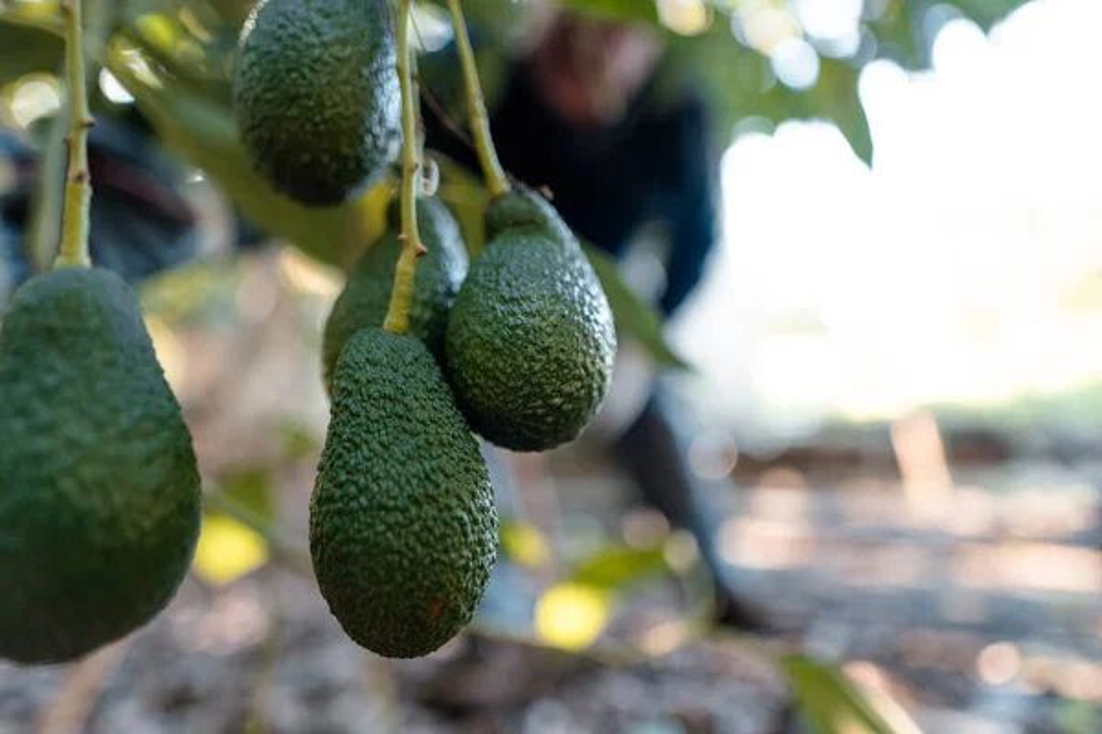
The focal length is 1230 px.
Quick one: depth of the unripe green avocado seen at <399, 501>? Answer in cm. No need to be exact.
~35 cm.
20 cm: is the surface at <555, 331> farther than that from the camera?
Yes.
Give me the depth of the surface at <423, 461>. Answer in cm. No need to be exact.
~35 cm.
Tell me how far into the scene the surface at <329, 151> sits, measured from the camera. Answer in cm. No need to be exact.
~39 cm.
